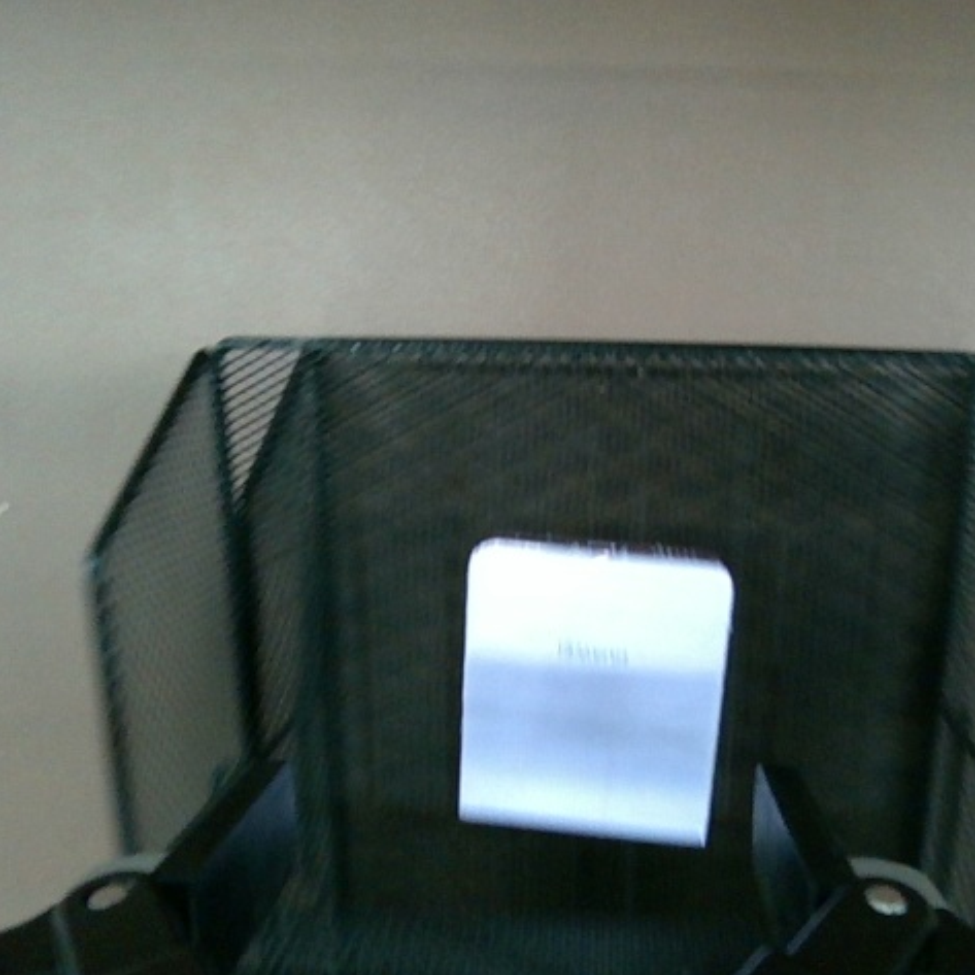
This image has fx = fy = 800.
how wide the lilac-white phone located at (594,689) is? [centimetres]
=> About 7.6 centimetres.
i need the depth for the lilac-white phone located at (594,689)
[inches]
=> About 9.0 inches.
